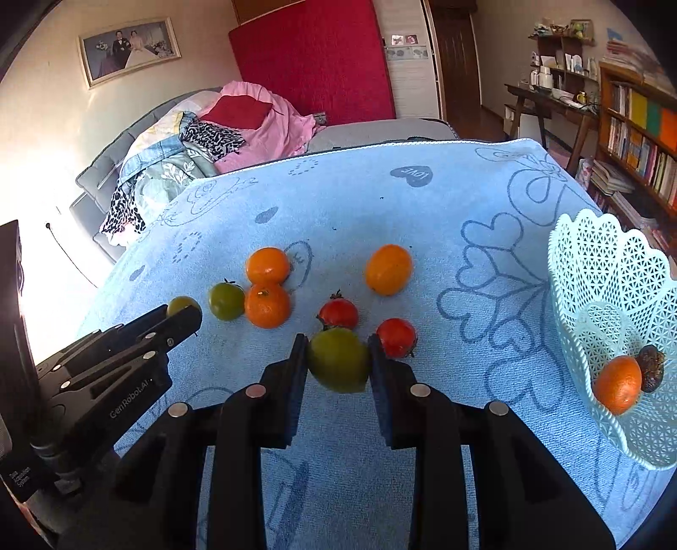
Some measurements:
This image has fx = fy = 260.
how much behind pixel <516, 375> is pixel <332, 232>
15.0 cm
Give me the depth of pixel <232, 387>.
17.9 cm
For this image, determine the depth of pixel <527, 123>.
168.3 cm
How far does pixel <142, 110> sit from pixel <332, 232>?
229.6 cm
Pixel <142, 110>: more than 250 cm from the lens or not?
no
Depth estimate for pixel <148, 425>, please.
15.8 cm
